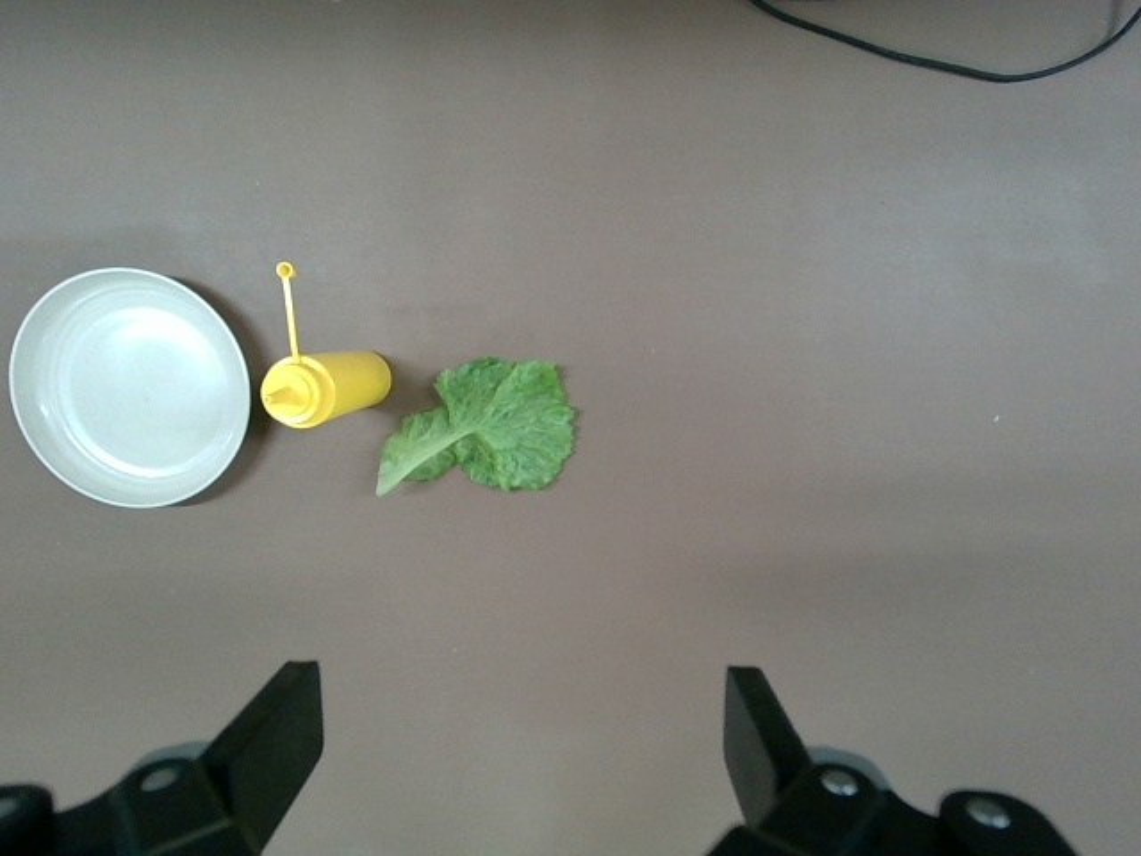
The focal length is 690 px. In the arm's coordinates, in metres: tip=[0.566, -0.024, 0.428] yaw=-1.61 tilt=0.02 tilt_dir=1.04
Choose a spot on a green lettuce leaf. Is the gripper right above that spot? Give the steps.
Green lettuce leaf: at (501, 423)
Going straight down, the gripper lands at: (567, 449)
Error right in the picture ≈ -0.054 m
Error up in the picture ≈ 0.023 m
Picture right, in the arm's axes = (cos(yaw), sin(yaw)) = (cos(-1.61), sin(-1.61)) = (-0.039, -0.999)
Picture up, in the arm's axes = (-sin(yaw), cos(yaw)) = (0.999, -0.039)
Move = error right × picture right + error up × picture up = -0.054 × (-0.039, -0.999) + 0.023 × (0.999, -0.039) = (0.025, 0.053) m
New position = tip + move = (0.566, -0.024) + (0.025, 0.053) = (0.591, 0.029) m
Distance to move = √(0.025² + 0.053²) = 0.059 m
Lined up (within 0.02 m)? 0.059 ≥ 0.02, so no
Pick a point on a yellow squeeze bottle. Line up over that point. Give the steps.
Yellow squeeze bottle: at (311, 391)
Going straight down, the gripper lands at: (567, 449)
Error right in the picture ≈ -0.158 m
Error up in the picture ≈ 0.057 m
Picture right, in the arm's axes = (cos(yaw), sin(yaw)) = (cos(-1.61), sin(-1.61)) = (-0.039, -0.999)
Picture up, in the arm's axes = (-sin(yaw), cos(yaw)) = (0.999, -0.039)
Move = error right × picture right + error up × picture up = -0.158 × (-0.039, -0.999) + 0.057 × (0.999, -0.039) = (0.063, 0.156) m
New position = tip + move = (0.566, -0.024) + (0.063, 0.156) = (0.629, 0.132) m
Distance to move = √(0.063² + 0.156²) = 0.168 m
Lined up to begin with (within 0.02 m)? 0.168 ≥ 0.02, so no
